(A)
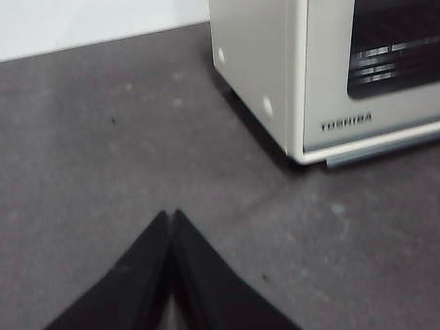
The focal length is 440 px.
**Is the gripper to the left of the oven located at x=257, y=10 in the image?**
yep

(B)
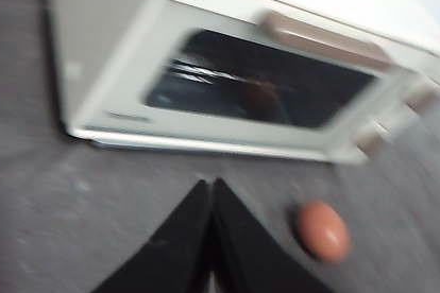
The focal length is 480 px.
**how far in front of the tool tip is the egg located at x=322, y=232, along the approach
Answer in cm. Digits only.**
27.9

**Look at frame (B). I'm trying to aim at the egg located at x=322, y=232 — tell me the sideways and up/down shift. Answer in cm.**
right: 10.5, down: 23.3

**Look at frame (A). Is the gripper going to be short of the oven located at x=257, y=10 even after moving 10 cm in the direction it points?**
yep

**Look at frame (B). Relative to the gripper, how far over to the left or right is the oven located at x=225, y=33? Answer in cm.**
right: 0.9

